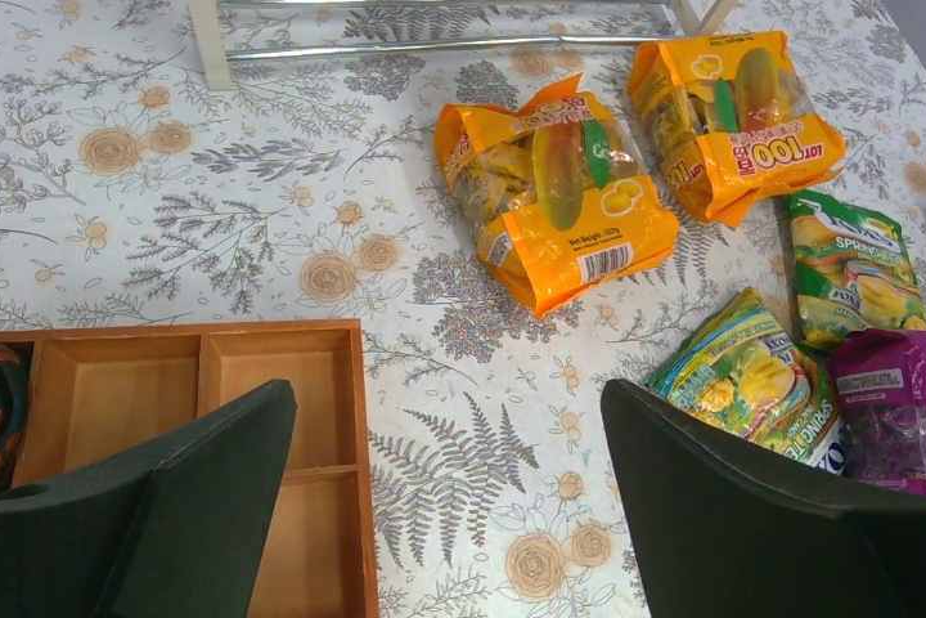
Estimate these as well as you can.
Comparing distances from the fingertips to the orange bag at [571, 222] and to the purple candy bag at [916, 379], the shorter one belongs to the orange bag.
